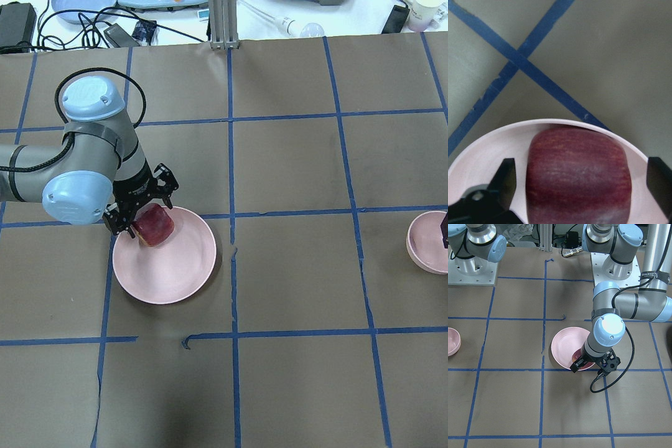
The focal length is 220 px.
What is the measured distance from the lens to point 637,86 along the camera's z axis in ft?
0.554

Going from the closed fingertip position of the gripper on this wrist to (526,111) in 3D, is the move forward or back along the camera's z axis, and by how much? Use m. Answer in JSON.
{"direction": "forward", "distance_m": 0.022}

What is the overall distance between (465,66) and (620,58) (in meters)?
0.119

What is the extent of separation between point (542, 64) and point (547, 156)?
0.243 feet

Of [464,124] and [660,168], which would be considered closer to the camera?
[660,168]

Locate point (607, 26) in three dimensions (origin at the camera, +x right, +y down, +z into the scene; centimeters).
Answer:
(3.4, -6.1, 15.5)

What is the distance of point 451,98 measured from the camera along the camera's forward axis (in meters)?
0.182

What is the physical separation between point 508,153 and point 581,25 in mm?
120

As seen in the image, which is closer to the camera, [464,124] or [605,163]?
[605,163]

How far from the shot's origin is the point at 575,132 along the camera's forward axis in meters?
0.140

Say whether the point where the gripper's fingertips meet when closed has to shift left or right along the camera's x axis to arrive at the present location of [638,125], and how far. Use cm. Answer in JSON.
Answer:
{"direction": "right", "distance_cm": 5.0}

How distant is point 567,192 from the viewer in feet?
0.392

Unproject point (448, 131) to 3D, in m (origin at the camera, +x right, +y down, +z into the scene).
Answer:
(-0.098, 0.017, 0.194)

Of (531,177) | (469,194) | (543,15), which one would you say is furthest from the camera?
(543,15)

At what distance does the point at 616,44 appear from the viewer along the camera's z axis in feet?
0.522

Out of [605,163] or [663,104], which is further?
[663,104]

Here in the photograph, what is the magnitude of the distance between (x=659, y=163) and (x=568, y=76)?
8.8 cm

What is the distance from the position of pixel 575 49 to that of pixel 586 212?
0.361 ft

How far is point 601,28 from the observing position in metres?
0.156

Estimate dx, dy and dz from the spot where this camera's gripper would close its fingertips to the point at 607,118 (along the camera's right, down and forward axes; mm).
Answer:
(24, -32, 20)

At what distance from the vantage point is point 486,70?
172mm

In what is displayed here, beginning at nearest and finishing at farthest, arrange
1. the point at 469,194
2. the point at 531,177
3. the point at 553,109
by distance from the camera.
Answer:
the point at 469,194 < the point at 531,177 < the point at 553,109

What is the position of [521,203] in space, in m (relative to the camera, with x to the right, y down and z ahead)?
(-0.037, 0.088, 0.212)

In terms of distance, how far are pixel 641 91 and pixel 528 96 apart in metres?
0.090

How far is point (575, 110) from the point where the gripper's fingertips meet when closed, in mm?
44

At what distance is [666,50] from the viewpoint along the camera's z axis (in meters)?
0.158

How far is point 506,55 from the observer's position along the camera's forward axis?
0.167 m
